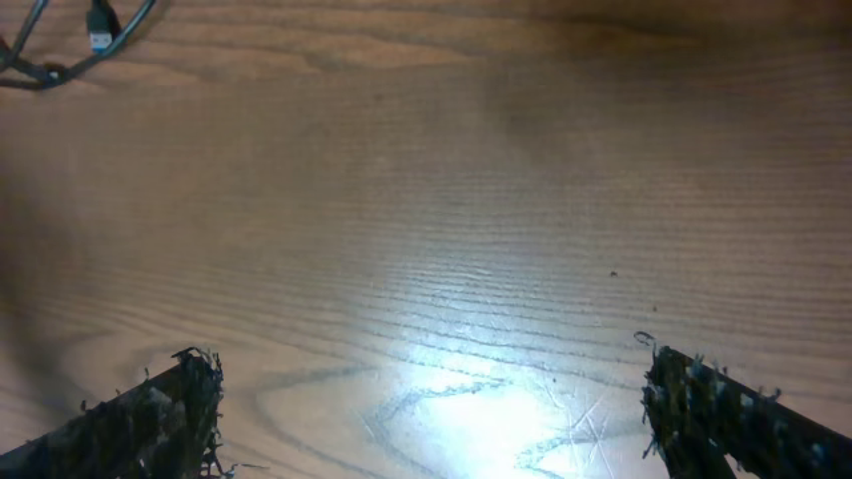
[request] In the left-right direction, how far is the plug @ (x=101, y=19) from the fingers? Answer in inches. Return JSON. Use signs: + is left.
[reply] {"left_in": 8.7}
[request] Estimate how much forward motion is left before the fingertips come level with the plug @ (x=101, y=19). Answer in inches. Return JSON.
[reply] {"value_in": 10.1}
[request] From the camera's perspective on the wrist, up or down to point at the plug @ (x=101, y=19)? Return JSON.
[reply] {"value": "up"}
